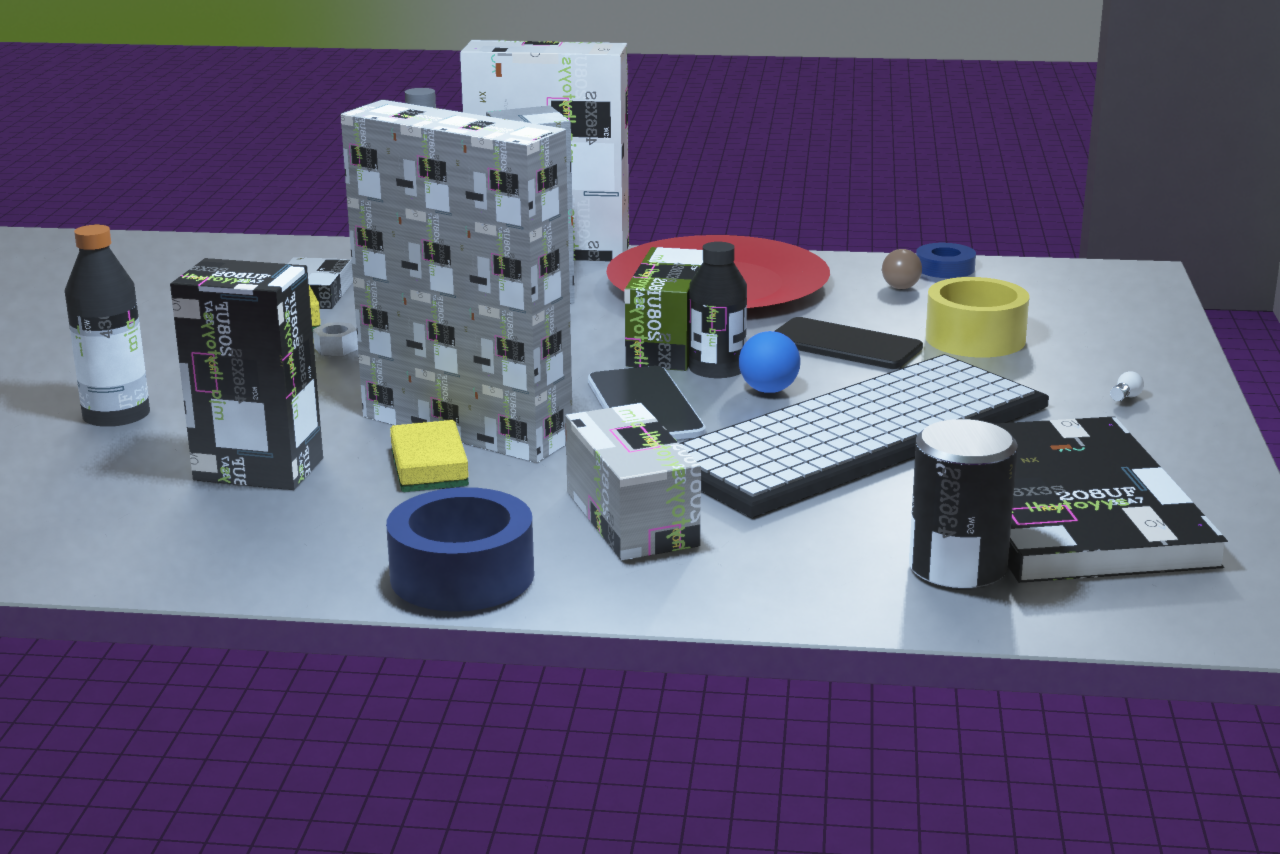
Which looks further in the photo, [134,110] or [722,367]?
[134,110]

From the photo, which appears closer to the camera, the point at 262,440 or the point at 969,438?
the point at 969,438

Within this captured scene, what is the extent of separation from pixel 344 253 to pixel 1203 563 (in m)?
1.076

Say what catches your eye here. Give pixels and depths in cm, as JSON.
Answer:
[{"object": "ball", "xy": [901, 269], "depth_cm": 195.7}, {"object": "bottle", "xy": [105, 333], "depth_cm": 163.3}]

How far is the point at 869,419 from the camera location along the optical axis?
1628mm

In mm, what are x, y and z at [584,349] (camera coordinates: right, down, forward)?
(-55, -76, 1831)

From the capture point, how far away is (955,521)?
53.39 inches

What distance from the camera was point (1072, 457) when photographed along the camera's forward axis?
1.538 meters

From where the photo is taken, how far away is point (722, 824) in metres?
2.305

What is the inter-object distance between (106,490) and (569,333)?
16.11 inches

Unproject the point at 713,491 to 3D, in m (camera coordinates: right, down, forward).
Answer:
(0.060, 0.053, 1.521)

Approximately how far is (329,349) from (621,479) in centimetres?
52.1

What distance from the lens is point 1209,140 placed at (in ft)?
12.469

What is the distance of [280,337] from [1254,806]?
1461 millimetres

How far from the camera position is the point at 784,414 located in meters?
1.640

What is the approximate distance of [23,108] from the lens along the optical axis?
5.598 metres

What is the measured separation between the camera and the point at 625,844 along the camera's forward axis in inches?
89.36

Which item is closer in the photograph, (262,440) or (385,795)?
(262,440)
